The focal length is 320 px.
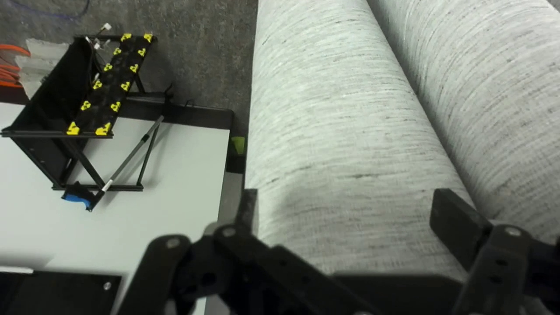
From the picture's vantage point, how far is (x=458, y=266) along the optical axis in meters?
0.139

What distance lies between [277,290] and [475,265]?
58mm

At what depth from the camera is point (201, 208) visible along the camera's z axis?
148.1 centimetres

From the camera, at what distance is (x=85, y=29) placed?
1438mm

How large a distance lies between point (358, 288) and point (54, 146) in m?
1.566

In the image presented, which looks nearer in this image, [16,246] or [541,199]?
[541,199]

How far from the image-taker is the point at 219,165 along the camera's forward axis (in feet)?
5.373

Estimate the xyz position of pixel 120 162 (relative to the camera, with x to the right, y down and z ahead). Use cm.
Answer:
(-78.4, 2.2, 155.9)

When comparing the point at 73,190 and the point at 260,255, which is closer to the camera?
the point at 260,255

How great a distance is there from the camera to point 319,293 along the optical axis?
0.079 meters

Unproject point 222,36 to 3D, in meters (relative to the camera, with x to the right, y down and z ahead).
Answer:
(-0.274, -0.562, 1.477)

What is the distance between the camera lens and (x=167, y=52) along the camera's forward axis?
1.536 m

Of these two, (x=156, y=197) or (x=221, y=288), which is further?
(x=156, y=197)

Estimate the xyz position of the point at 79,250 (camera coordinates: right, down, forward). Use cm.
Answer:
(-81.5, 37.0, 129.3)

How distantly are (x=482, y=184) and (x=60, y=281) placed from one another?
1.462 m

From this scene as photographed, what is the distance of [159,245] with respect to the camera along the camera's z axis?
10.7cm

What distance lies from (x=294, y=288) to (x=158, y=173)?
159.1 centimetres

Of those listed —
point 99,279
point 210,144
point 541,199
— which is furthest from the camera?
point 210,144

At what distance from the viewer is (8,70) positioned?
1.514 m

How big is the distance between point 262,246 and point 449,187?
11.2cm

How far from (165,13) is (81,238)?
3.325 ft

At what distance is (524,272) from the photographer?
8.8 centimetres

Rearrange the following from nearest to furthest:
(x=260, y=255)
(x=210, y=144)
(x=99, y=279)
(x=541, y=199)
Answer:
(x=260, y=255) → (x=541, y=199) → (x=99, y=279) → (x=210, y=144)
